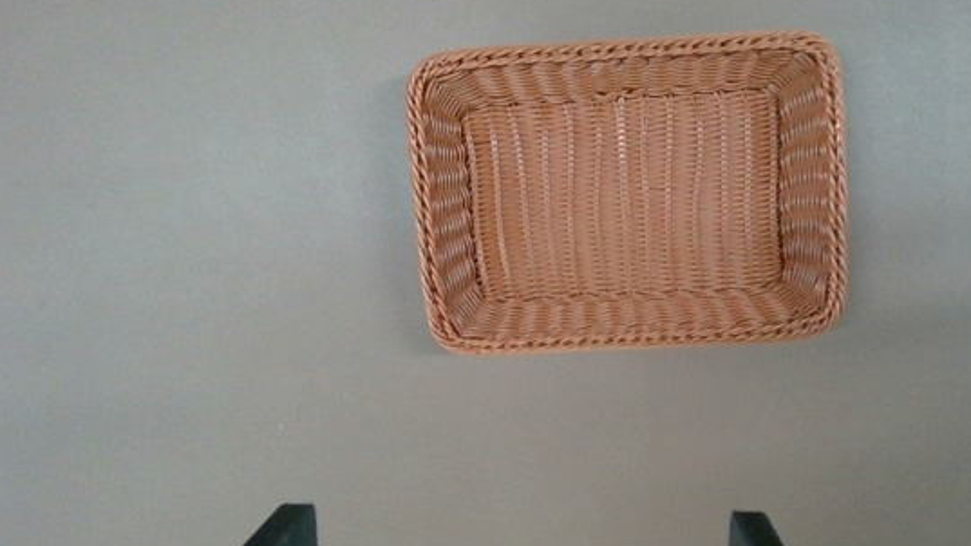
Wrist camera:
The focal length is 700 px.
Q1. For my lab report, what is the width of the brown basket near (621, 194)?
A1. 243 mm.

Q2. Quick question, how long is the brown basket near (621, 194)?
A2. 341 mm.

